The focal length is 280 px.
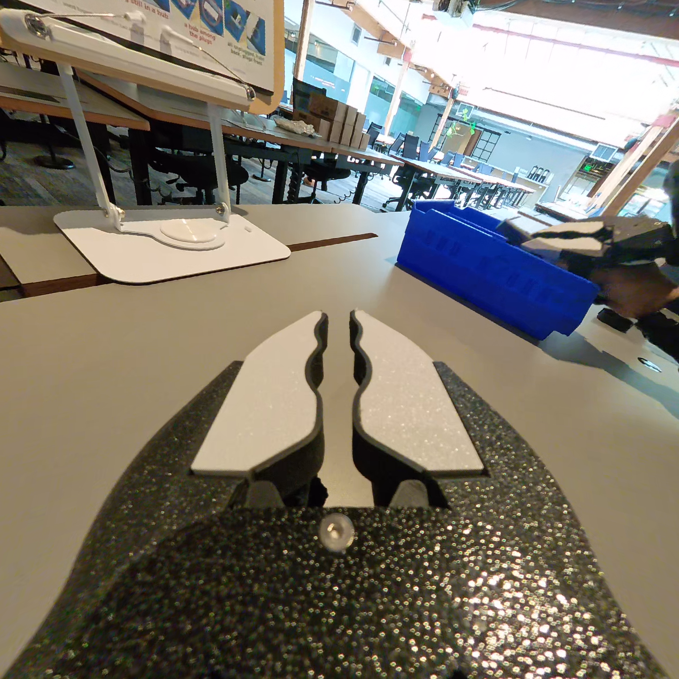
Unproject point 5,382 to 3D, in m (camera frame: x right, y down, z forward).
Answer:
(-0.197, 0.026, 0.168)

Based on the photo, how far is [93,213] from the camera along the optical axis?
13.15 inches

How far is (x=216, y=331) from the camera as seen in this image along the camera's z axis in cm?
25.0

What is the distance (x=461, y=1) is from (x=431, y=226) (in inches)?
253.55

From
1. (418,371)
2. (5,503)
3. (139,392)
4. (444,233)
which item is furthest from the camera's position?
(444,233)

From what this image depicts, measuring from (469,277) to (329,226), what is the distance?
0.284 m

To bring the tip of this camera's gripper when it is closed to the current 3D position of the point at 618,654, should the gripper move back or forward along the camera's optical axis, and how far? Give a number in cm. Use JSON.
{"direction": "back", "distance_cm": 10.3}

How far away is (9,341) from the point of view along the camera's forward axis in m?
0.188

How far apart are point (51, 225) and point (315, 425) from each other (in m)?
0.403

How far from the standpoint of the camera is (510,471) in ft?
0.212

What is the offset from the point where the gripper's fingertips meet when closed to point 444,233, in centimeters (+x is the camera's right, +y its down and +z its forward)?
(16.2, -15.4, 29.6)

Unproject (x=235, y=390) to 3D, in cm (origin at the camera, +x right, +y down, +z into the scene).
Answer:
(-3.1, 1.5, 8.4)

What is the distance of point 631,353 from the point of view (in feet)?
1.642

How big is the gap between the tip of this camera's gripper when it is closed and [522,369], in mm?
308

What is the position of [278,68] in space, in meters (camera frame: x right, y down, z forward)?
(-0.080, -0.359, 0.377)

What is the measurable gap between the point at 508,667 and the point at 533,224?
8.113 ft

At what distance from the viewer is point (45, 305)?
0.719 ft

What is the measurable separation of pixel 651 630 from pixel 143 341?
374 mm

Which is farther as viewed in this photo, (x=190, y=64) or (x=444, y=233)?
(x=444, y=233)

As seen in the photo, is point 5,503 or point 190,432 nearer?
point 190,432

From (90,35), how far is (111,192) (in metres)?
1.704

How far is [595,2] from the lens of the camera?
3724 mm

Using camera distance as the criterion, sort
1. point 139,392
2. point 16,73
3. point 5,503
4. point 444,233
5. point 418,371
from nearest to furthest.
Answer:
point 418,371 < point 5,503 < point 139,392 < point 444,233 < point 16,73

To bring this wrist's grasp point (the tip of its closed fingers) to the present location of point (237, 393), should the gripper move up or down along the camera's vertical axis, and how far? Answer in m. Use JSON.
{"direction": "down", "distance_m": 0.026}

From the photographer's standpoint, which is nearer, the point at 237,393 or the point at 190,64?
the point at 237,393

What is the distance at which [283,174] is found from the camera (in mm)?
2263

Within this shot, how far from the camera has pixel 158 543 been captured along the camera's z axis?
51 millimetres
